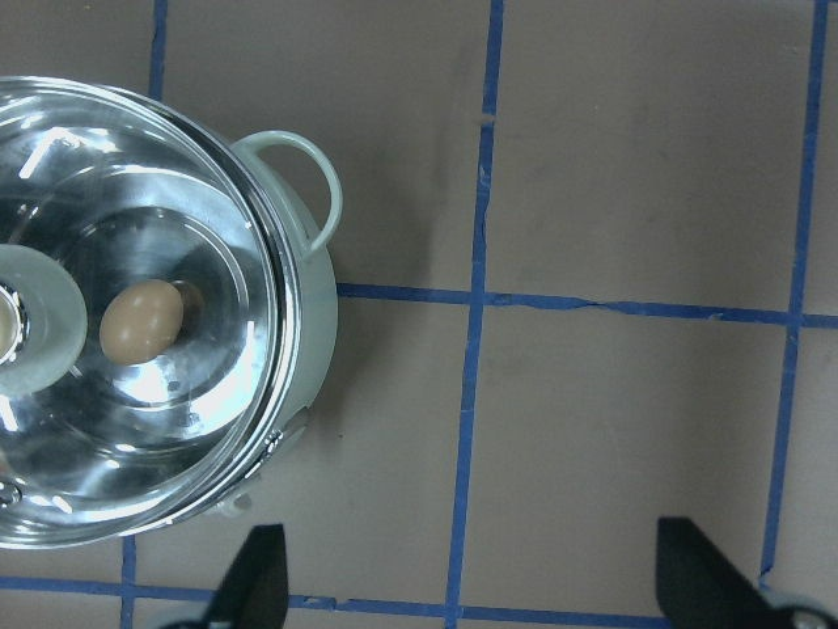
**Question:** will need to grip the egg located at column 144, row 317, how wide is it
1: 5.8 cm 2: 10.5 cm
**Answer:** 1

